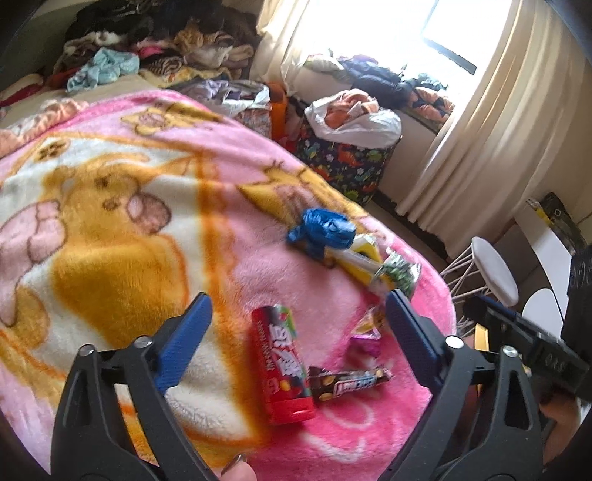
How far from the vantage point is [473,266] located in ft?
2.67

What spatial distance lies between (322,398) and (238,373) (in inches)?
2.62

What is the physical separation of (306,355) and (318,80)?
5.498ft

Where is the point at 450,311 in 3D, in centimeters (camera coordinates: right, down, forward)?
(24.6, 12.1, 28.7)

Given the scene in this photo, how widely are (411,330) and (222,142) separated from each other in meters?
0.39

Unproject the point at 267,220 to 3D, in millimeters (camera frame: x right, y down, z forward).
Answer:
(-32, -17, 258)

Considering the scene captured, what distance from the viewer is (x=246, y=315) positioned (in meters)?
0.17

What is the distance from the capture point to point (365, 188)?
1.15m

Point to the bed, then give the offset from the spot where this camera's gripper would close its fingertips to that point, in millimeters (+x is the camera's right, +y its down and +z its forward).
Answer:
[111,241], offset (-174, -29, 32)

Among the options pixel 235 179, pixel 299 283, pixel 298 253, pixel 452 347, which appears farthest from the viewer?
pixel 235 179

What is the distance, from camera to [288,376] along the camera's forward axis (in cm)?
12.9

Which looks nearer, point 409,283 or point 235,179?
point 409,283

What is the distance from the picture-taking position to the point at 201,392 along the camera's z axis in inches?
4.63

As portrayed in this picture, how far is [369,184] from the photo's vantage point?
3.730ft

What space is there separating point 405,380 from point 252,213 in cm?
24.9

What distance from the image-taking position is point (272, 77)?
51.53 inches

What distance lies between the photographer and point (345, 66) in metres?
1.23

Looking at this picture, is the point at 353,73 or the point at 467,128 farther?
the point at 353,73
